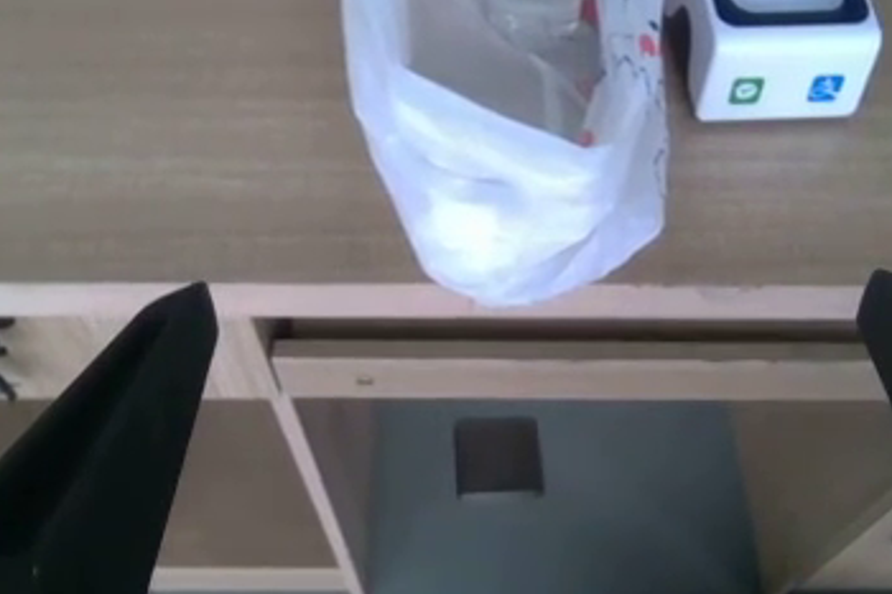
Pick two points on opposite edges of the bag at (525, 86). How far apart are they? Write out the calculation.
Physical span: about 13.0 cm
Edge pixels: (350, 86), (663, 86)
Span in pixels = 663 - 350 = 313 px
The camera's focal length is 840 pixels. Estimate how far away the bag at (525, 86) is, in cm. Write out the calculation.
Distance = focal length * physical span / span in pixels = 840 * 13.0 / 313 = 34.9 cm
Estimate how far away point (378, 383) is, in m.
0.538
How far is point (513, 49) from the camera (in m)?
0.491
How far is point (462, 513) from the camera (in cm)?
109.8
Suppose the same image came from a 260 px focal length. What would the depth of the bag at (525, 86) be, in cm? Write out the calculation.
Distance = focal length * physical span / span in pixels = 260 * 13.0 / 313 = 10.8 cm
